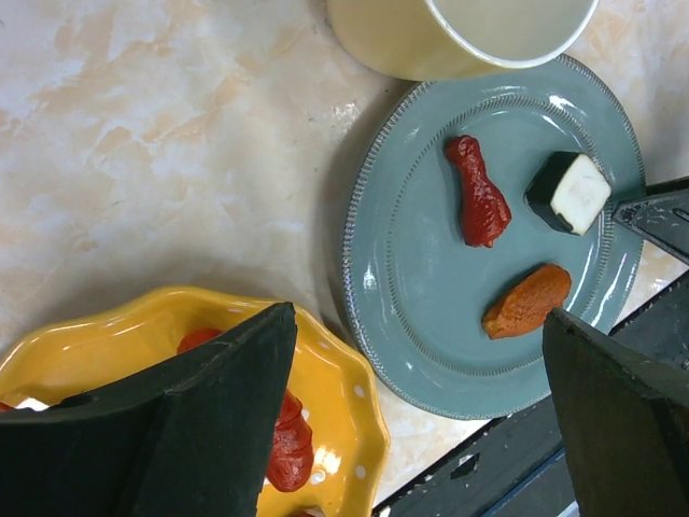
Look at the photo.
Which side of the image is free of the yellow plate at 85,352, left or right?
right

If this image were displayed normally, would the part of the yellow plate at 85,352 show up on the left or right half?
left

